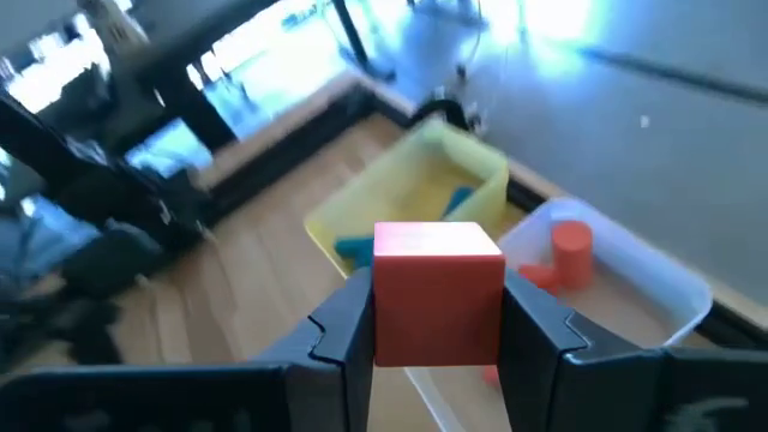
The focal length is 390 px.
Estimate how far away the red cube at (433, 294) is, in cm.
8.9
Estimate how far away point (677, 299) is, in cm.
27.0
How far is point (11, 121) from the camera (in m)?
0.38
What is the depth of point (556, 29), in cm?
216.4
